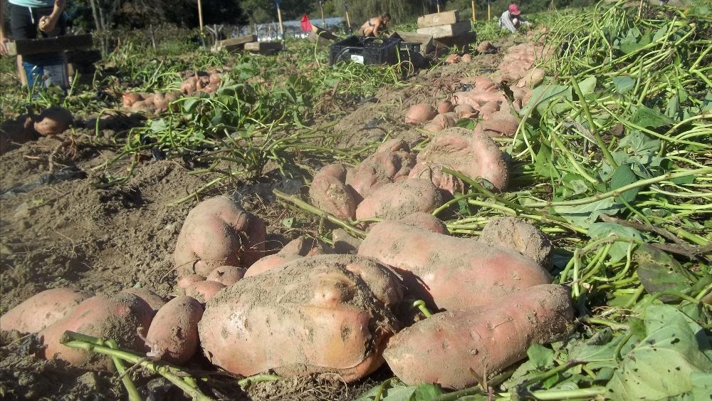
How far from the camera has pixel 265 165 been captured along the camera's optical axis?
12.2 feet

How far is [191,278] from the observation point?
2238 mm

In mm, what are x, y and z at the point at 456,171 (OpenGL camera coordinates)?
(443, 129, -2445)

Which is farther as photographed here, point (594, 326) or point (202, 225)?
point (202, 225)

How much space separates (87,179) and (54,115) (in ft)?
5.09

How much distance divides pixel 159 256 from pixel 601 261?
1.95 m

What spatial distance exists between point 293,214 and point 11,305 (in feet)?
4.21

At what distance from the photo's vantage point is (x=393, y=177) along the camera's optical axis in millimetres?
2865

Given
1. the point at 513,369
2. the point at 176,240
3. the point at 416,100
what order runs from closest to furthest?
the point at 513,369
the point at 176,240
the point at 416,100

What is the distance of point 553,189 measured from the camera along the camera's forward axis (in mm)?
2484

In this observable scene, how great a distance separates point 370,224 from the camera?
249 cm

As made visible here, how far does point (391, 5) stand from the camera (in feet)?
90.7

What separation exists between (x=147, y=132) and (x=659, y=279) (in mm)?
3902

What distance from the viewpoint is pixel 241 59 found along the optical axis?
9102mm

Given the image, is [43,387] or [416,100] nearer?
[43,387]

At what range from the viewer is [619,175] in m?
2.09

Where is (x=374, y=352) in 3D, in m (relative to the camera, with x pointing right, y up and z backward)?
(0.05, -0.44, -1.60)

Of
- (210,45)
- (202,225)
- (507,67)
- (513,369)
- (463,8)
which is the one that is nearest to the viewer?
(513,369)

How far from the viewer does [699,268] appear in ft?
5.82

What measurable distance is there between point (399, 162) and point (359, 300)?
58.0 inches

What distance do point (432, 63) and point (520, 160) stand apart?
4.96 meters

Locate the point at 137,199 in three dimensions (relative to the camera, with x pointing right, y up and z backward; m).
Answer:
(-1.35, 0.01, -3.42)
